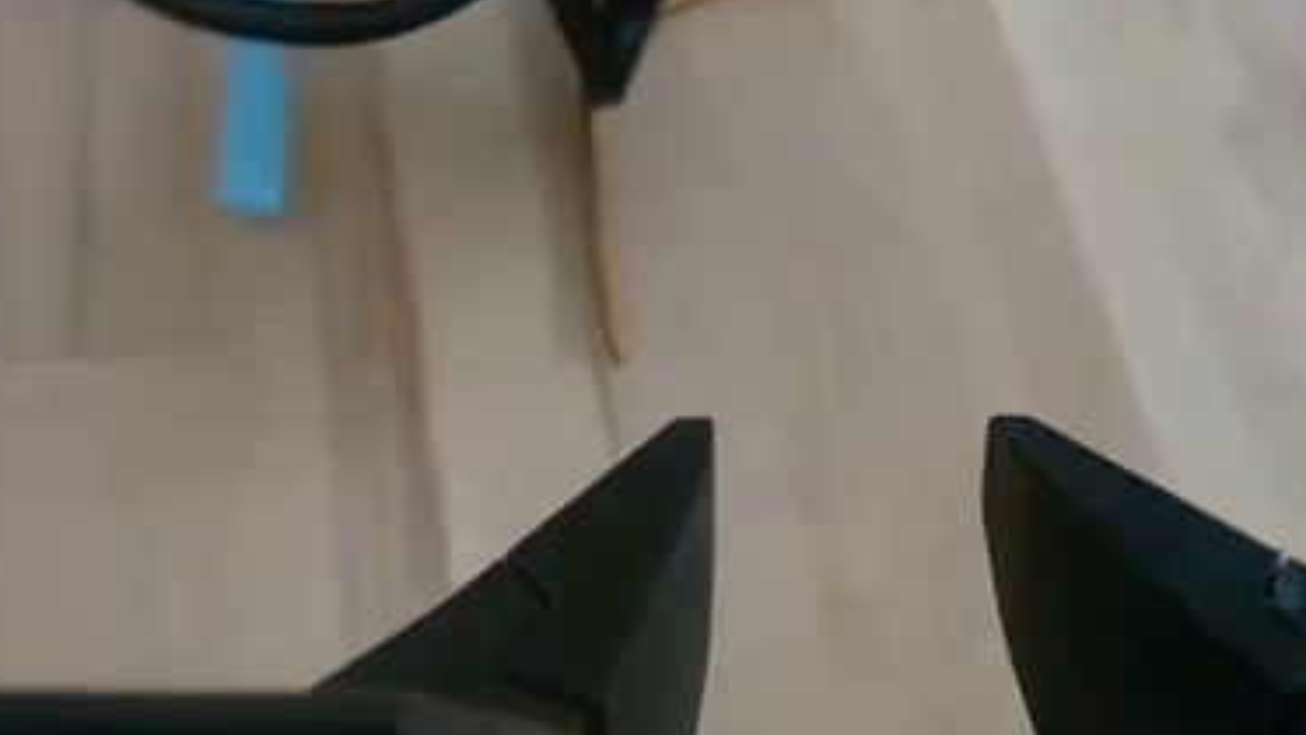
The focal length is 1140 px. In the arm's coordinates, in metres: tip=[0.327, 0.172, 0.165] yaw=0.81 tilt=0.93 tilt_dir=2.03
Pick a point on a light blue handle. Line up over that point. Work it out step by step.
Light blue handle: pixel (260, 89)
Where the gripper would land: (468, 684)
Gap right in the image ≈ -0.069 m
Gap up in the image ≈ 0.137 m
Image right, in the arm's axes = (cos(yaw), sin(yaw)) = (cos(0.81), sin(0.81)) = (0.689, 0.724)
Image up, in the arm's axes = (-sin(yaw), cos(yaw)) = (-0.724, 0.689)
Move = gap right · image right + gap up · image up = -0.069 · (0.689, 0.724) + 0.137 · (-0.724, 0.689) = (-0.147, 0.044) m
Goal = tip + move = (0.327, 0.172) + (-0.147, 0.044) = (0.180, 0.216) m
Distance to move = √((-0.147)² + 0.044²) = 0.153 m
Lined up before moving (within 0.02 m)? 0.153 ≥ 0.02, so no
